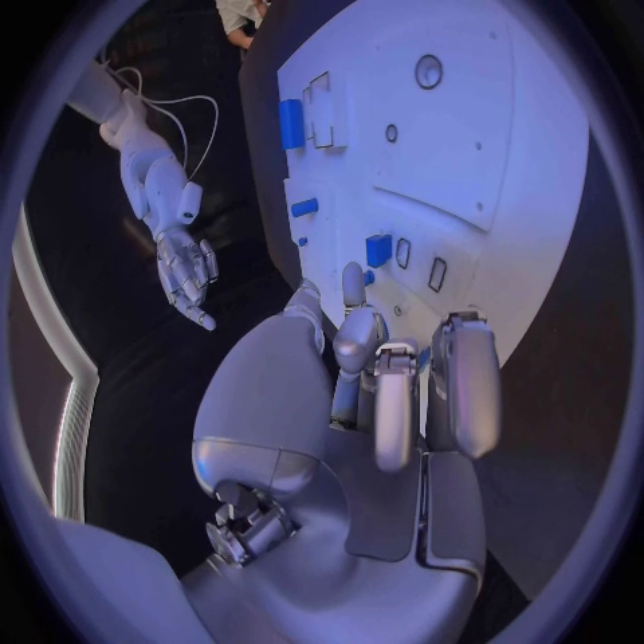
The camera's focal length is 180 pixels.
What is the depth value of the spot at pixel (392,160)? 12.4 cm
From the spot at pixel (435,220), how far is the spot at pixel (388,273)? 7.4 cm
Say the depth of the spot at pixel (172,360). 73.7 cm
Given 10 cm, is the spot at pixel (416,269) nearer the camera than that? no
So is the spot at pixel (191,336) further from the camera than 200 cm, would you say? no
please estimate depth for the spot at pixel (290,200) 31.0 cm
